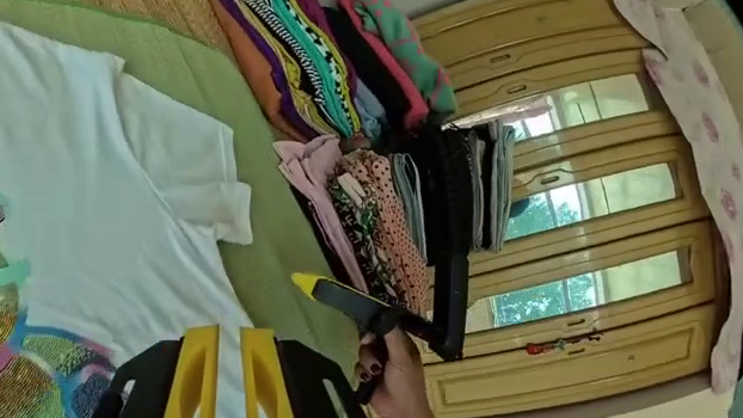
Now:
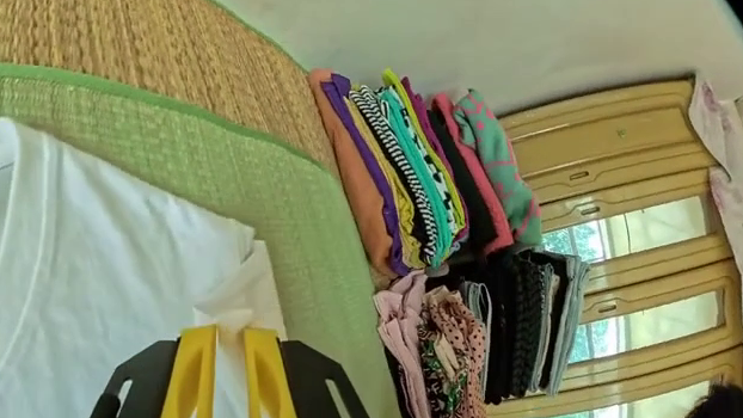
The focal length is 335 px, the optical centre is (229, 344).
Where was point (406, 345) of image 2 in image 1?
[311, 182]
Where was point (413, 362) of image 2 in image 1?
[322, 197]
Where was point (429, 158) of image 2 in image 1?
[309, 29]
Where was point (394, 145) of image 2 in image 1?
[278, 24]
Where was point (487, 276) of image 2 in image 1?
[410, 146]
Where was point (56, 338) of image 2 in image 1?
out of view
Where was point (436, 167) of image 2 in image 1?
[317, 35]
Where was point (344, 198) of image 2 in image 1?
[237, 70]
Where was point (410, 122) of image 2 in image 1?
[291, 5]
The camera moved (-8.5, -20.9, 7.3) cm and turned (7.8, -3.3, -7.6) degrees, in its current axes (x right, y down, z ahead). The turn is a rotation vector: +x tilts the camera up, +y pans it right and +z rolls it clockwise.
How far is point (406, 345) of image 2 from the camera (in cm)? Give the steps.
In image 1: (311, 182)
Lens distortion: too large to triangulate
Estimated depth ≈ 55.6 cm
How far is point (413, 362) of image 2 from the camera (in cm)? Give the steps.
In image 1: (322, 197)
Lens distortion: too large to triangulate
Estimated depth ≈ 55.1 cm
